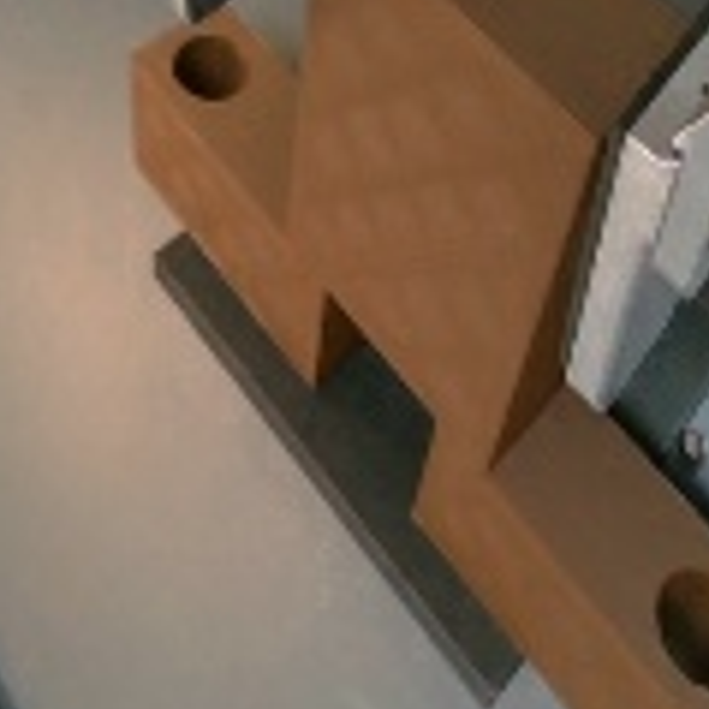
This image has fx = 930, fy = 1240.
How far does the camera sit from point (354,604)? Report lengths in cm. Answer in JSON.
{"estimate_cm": 25.8}
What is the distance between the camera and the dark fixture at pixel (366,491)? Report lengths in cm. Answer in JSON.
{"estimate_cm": 21.8}
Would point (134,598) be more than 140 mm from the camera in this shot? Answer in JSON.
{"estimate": true}
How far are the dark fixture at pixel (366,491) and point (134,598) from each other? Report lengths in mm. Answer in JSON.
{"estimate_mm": 111}
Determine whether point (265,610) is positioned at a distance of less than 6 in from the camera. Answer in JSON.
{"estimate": false}
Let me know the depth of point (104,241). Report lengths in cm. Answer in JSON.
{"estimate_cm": 30.0}
